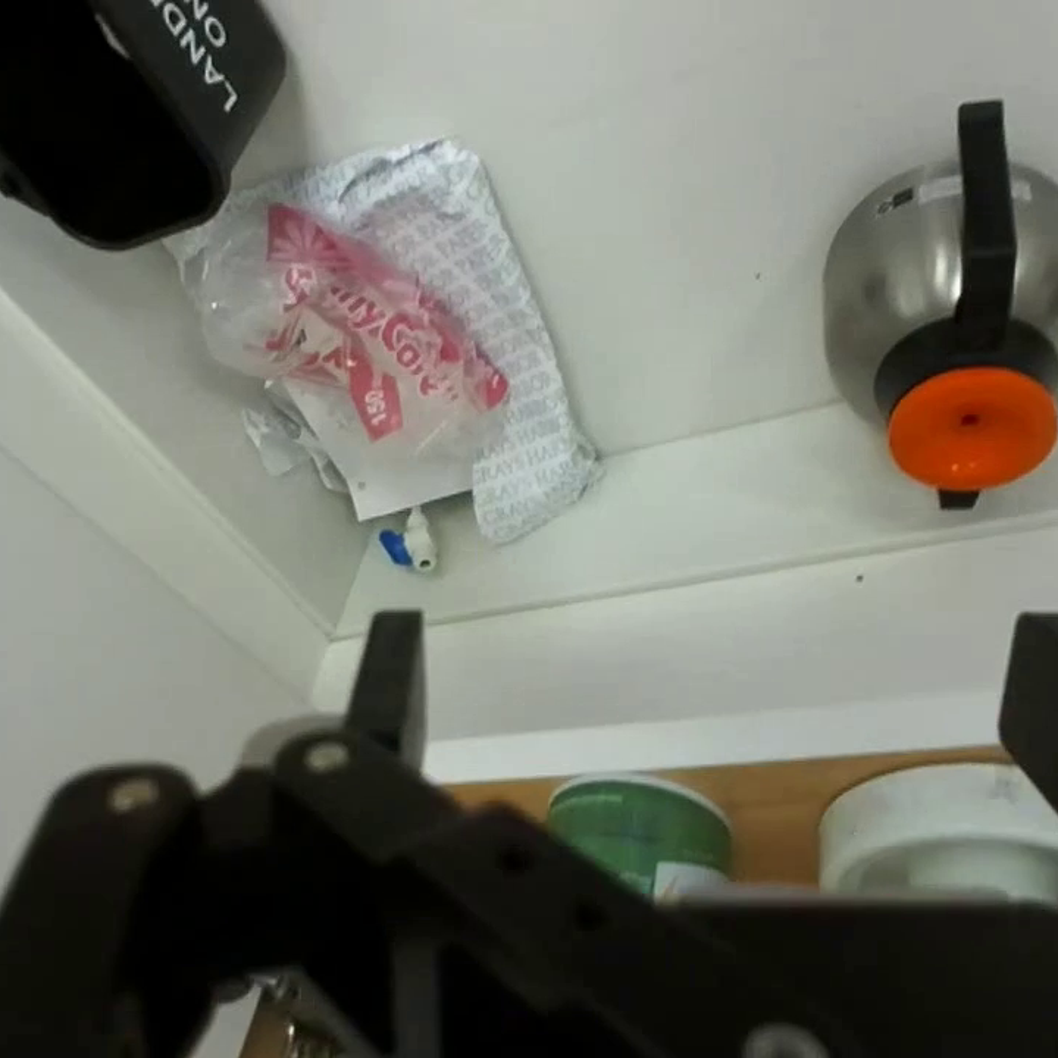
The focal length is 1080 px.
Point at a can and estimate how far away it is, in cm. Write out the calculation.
Position in the image: (648, 828)
Edge pixels: (558, 787), (728, 872)
Apparent size = √((728 - 558)² + (872 - 787)²) = 190 px
Real size ≈ 6.4 cm
Distance = focal length · real size / apparent size = 1080 · 6.4 / 190 = 36.4 cm
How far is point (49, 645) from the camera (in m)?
0.715
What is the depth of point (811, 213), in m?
0.730
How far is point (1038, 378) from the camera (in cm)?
60.6
